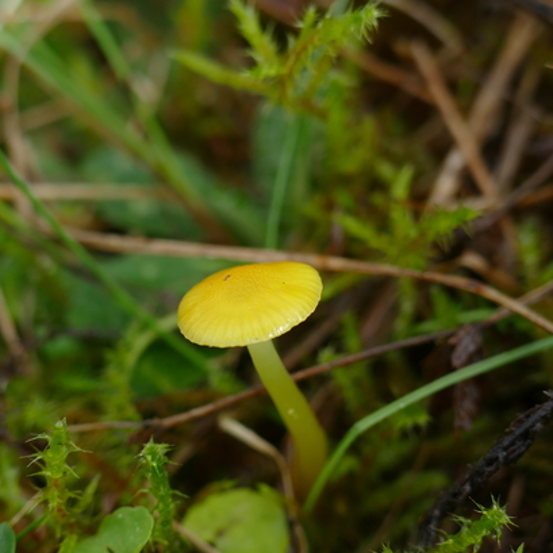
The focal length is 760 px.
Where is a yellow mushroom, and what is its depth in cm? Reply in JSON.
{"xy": [254, 329], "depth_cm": 8.4}
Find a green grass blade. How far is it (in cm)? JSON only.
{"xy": [33, 199], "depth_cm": 10.4}
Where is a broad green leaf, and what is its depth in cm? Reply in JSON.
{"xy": [244, 529], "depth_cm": 10.2}
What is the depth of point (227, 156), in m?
0.160
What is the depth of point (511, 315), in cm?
11.3
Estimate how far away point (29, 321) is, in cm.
13.4
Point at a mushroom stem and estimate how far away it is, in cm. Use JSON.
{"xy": [292, 415], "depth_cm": 10.0}
